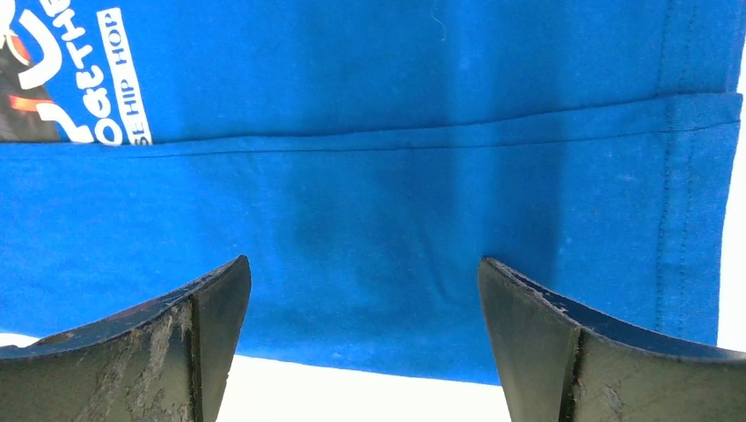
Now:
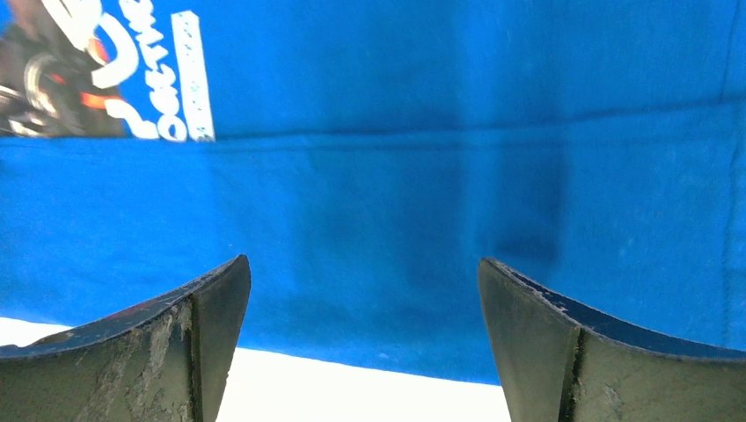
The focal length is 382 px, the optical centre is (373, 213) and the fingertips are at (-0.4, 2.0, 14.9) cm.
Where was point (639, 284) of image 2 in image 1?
[577, 281]
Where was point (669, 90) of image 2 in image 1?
[605, 86]
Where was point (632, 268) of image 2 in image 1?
[570, 266]
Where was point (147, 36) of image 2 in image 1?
[70, 33]
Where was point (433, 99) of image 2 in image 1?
[373, 99]
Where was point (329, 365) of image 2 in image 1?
[285, 365]
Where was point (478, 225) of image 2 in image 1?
[423, 226]
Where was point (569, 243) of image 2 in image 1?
[509, 242]
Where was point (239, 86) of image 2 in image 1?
[172, 86]
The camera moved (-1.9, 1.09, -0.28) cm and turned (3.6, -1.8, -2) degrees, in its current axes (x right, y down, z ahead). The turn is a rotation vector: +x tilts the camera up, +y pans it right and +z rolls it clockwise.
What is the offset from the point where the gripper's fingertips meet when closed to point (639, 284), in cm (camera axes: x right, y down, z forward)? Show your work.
In image 1: (577, 281)
Lens distortion: small
Without the rotation = (577, 281) rotated by (-3.6, 1.8, 2) degrees = (593, 315)
Parallax in x = 593 - 639 = -46 px
Pixels from centre = 593 - 373 = 220 px
Depth = (focal length * move right - pixels from centre * move ahead) / parallax = (382 * (-1.9) - 220 * (-0.28)) / (-46) = (-725.8 - (-61.6)) / (-46) = -664.2 / (-46) = 14.4 cm
Right of the camera: about 10.2 cm
Down from the camera: about 2.7 cm
Offset = (right, down, depth) - fingertips = (10.2, 2.7, 14.4) - (-0.4, 2.0, 14.9) = (10.6, 0.7, -0.5) cm
Is that point where the fingertips would close? no
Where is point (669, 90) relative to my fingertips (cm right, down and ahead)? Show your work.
In image 1: (605, 86)
Lens distortion: small
Without the rotation = (605, 86) rotated by (-3.6, 1.8, 2) degrees = (621, 118)
Parallax in x = 621 - 669 = -48 px
Pixels from centre = 621 - 373 = 248 px
Depth = (focal length * move right - pixels from centre * move ahead) / parallax = (382 * (-1.9) - 248 * (-0.28)) / (-48) = (-725.8 - (-69.44)) / (-48) = -656.36 / (-48) = 13.7 cm
Right of the camera: about 10.8 cm
Down from the camera: about -4.5 cm
Offset = (right, down, depth) - fingertips = (10.8, -4.5, 13.7) - (-0.4, 2.0, 14.9) = (11.2, -6.5, -1.2) cm
Is that point where the fingertips would close? no
